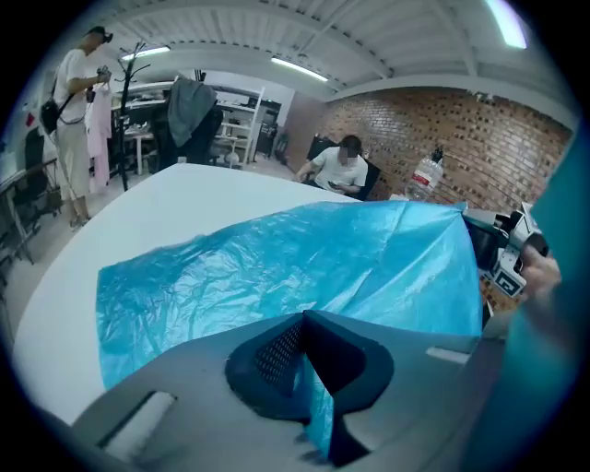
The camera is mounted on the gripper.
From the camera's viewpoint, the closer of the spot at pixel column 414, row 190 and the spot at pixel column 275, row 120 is the spot at pixel column 414, row 190.
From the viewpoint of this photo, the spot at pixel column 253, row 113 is 2.54 m away.
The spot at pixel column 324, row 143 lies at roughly 2.11 m from the camera.
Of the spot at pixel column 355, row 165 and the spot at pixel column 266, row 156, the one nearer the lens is the spot at pixel column 355, row 165.
